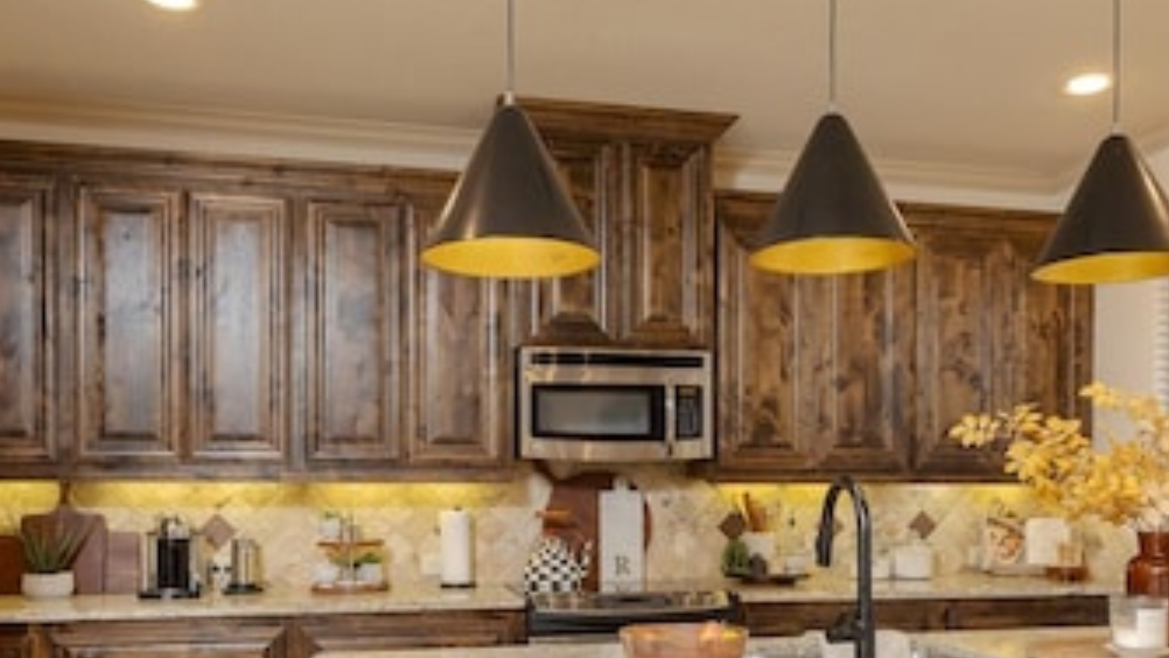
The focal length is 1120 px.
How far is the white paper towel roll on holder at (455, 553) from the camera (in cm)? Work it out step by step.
Opposite edges: (456, 508), (458, 589)
Physical size ≈ 32.5 cm
Size in the image = √((458 − 456)² + (589 − 508)²) = 81 px
Distance = focal length × physical size / size in the image = 1120 × 32.5 / 81 = 449.4 cm
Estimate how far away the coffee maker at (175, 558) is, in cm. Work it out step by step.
Opposite edges: (171, 515), (171, 599)
Physical size ≈ 31.7 cm
Size in the image = 599 − 515 = 84 px
Distance = focal length × physical size / size in the image = 1120 × 31.7 / 84 = 422.7 cm
